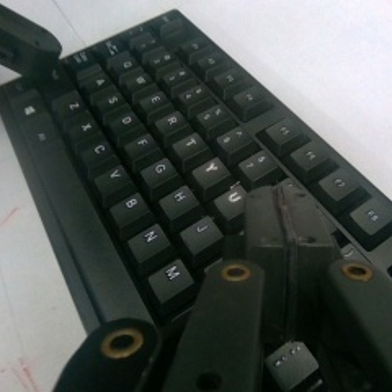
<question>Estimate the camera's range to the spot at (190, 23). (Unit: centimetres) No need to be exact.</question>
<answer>23 centimetres</answer>
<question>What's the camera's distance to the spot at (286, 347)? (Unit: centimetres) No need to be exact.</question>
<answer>11 centimetres</answer>
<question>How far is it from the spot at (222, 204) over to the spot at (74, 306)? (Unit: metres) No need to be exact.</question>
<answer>0.08 metres</answer>
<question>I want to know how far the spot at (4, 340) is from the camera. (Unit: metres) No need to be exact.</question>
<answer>0.15 metres</answer>
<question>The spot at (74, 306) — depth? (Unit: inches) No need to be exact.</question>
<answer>6 inches</answer>
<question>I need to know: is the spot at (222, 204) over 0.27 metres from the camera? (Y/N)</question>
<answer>N</answer>
